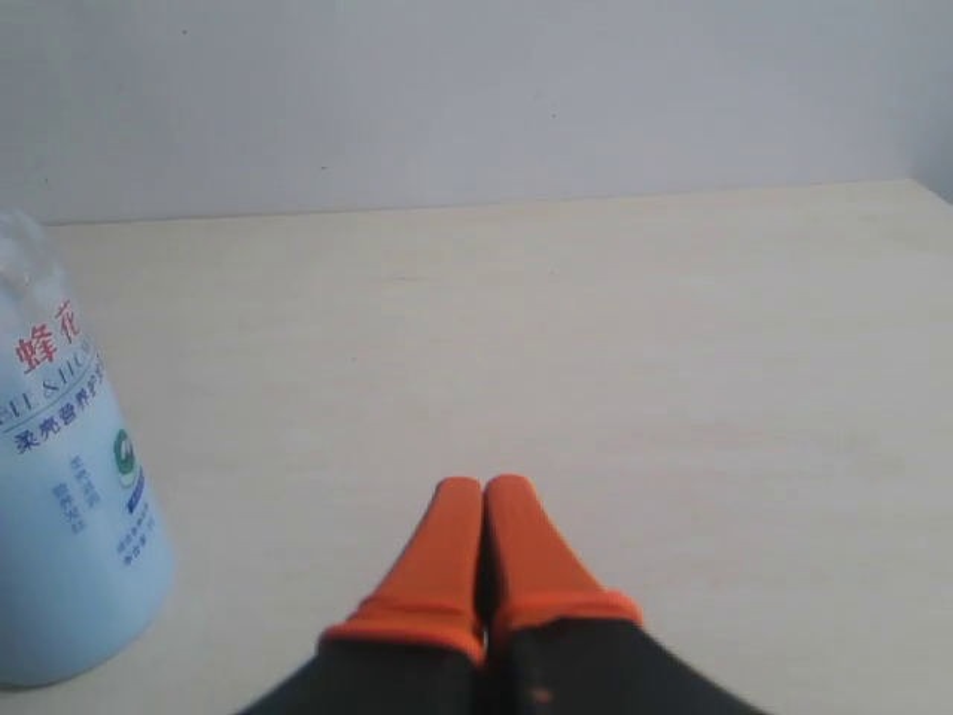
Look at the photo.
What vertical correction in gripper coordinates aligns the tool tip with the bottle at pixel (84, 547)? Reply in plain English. The up/down offset of the bottle at pixel (84, 547) from the tool axis, in the gripper's frame, is 99 millimeters down.
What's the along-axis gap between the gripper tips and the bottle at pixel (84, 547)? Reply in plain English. In the pointing direction, the distance still to close between the jaws and the bottle at pixel (84, 547) is 131 millimeters.
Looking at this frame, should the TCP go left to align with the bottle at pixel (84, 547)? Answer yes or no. Yes
